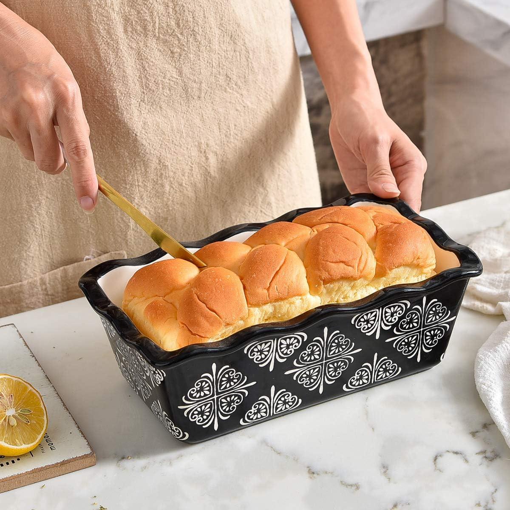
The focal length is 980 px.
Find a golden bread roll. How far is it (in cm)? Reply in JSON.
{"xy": [278, 273], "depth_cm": 70.0}
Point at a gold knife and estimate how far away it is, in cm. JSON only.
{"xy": [145, 223], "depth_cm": 72.9}
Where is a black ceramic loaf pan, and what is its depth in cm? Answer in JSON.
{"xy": [284, 347], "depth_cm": 66.7}
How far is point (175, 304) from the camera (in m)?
0.687
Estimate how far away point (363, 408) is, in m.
0.711
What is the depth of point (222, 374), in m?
0.654
